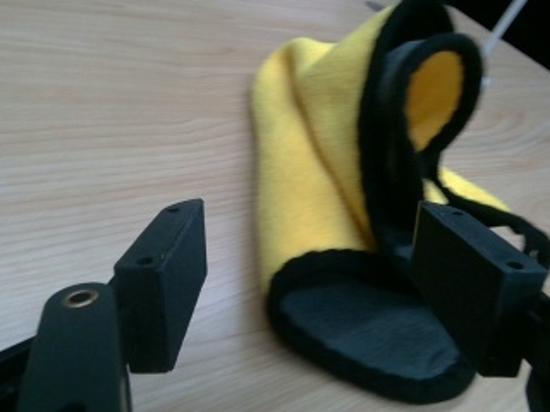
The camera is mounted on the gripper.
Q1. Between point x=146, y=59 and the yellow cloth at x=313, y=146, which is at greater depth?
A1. Point x=146, y=59 is more distant.

